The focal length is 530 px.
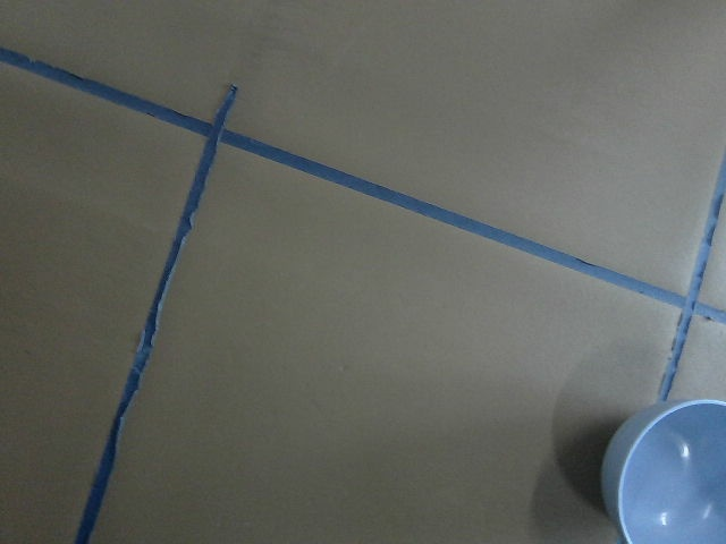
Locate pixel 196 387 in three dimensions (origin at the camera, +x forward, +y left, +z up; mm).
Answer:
(383, 121, -81)

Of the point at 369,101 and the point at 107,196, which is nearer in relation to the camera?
the point at 107,196

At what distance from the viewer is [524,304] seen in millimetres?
418

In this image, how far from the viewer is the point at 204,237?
38.5cm

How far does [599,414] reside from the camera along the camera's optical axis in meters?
0.425

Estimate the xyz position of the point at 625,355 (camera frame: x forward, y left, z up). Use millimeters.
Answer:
(429, -213, -65)

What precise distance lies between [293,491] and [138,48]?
1.125 feet

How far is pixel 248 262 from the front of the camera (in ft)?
1.276

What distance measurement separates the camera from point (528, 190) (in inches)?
16.52

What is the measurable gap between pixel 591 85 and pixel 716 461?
0.319 m

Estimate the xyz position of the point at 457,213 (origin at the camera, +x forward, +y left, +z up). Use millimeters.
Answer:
(411, -73, 48)

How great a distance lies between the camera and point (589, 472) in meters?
0.423

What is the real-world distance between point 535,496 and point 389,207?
255 millimetres

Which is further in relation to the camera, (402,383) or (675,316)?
(675,316)

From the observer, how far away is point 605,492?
0.399 m

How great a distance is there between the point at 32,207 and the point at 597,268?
42.7 centimetres

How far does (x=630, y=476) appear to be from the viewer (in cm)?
41.7

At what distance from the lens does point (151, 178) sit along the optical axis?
0.380 m

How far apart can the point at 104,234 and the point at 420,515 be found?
313mm

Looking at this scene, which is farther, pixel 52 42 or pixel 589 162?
pixel 589 162

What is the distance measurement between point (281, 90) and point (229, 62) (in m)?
0.042
